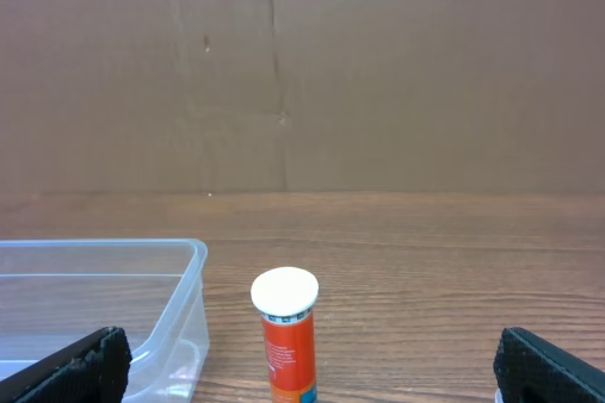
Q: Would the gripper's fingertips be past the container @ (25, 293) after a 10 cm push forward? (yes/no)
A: no
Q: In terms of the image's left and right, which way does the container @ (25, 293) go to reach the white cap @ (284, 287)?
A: right
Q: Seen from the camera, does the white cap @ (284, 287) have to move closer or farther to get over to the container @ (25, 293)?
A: farther
